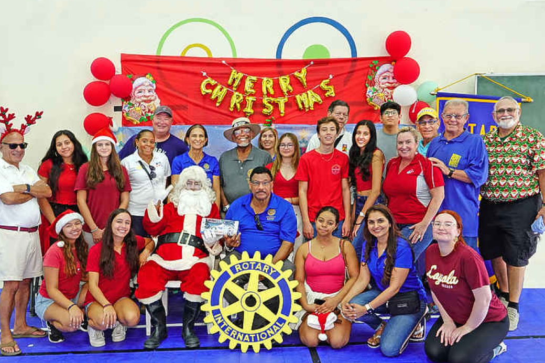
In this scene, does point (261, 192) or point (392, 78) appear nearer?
point (261, 192)

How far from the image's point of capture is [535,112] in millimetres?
5446

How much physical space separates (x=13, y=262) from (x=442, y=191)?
3.47m

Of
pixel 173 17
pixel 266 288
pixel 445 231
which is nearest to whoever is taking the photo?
pixel 445 231

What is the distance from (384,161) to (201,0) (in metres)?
2.90

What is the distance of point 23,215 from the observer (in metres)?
3.48

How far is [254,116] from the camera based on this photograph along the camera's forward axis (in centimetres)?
527

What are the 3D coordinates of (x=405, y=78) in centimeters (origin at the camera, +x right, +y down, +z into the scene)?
(152, -117, 511)

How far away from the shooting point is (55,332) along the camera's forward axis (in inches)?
140

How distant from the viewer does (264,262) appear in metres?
3.46

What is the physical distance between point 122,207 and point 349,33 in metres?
3.33

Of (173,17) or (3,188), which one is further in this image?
(173,17)

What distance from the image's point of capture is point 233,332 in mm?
3385

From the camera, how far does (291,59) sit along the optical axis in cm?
526

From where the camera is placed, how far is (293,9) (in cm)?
525

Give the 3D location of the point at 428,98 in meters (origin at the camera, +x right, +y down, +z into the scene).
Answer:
(1.82, -0.97, 5.22)

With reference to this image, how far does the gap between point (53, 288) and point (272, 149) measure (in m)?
2.34

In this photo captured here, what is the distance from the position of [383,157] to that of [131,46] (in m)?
3.17

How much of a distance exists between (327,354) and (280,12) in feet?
12.5

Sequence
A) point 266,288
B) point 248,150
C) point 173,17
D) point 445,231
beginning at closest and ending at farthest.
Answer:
point 445,231, point 266,288, point 248,150, point 173,17

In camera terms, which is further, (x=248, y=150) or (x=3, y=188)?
(x=248, y=150)

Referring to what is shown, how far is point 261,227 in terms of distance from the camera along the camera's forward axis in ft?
12.2

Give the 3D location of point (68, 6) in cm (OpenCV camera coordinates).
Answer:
(-234, -201, 508)
